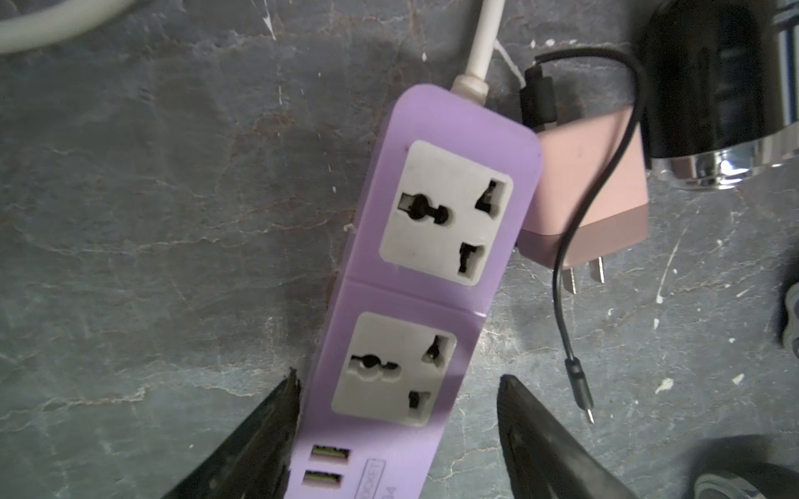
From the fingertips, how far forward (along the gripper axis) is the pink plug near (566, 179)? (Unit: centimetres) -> Only counting the approach direction, the pink plug near (566, 179) is forward of the fingertip plane by 2.8 cm.
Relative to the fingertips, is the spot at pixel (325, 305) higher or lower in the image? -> The spot at pixel (325, 305) is higher in the image.
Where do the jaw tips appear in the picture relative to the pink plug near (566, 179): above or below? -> In the picture, the jaw tips are below the pink plug near (566, 179).
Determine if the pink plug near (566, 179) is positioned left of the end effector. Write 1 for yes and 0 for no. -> 0
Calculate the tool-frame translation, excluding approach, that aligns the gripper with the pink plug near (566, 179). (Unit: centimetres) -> In the tool frame, pointing the fingers straight at the pink plug near (566, 179) calls for a shift of 5.6 cm right and 6.3 cm up.
